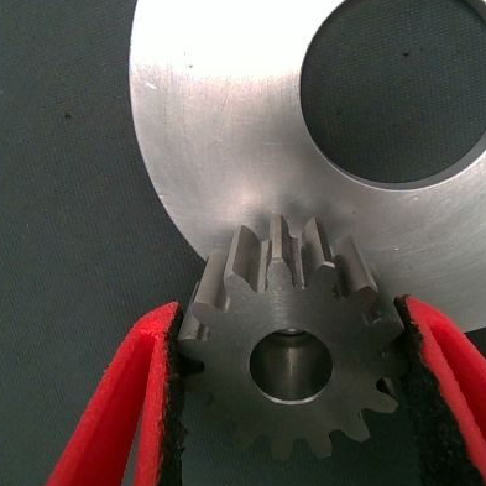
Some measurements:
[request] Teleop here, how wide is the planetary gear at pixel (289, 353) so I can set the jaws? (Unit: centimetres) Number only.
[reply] 3.8
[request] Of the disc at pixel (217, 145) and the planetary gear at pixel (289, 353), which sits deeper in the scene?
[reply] disc
